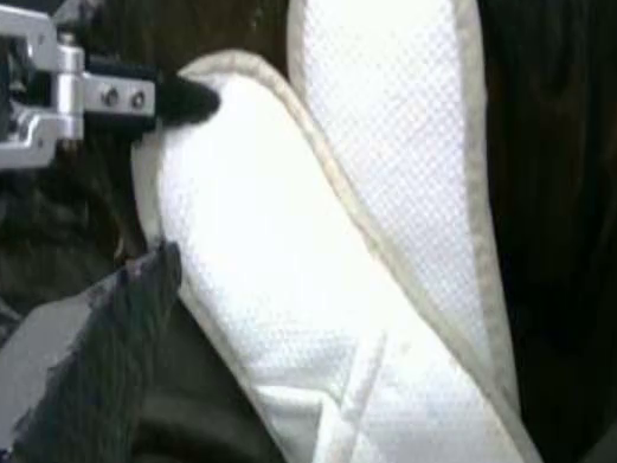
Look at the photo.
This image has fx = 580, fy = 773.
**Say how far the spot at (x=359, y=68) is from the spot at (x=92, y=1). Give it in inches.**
4in

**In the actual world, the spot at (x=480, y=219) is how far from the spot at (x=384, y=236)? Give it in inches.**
2in

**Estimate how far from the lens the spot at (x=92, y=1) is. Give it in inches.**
9in

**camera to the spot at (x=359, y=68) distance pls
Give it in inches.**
10in

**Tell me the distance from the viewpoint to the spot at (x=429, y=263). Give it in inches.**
11in

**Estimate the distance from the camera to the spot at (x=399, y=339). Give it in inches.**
10in

